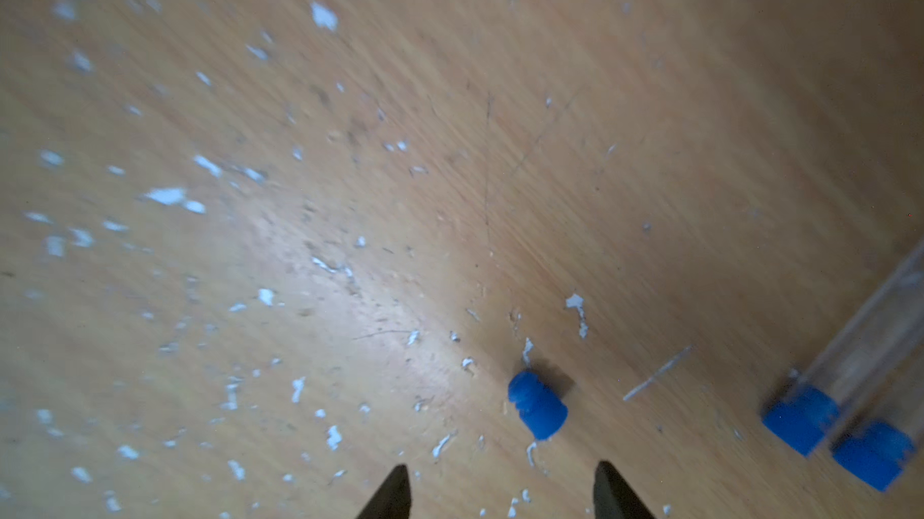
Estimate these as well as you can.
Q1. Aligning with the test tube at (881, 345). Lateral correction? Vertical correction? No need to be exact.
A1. 5 inches right, 1 inch up

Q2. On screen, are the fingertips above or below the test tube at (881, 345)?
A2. below

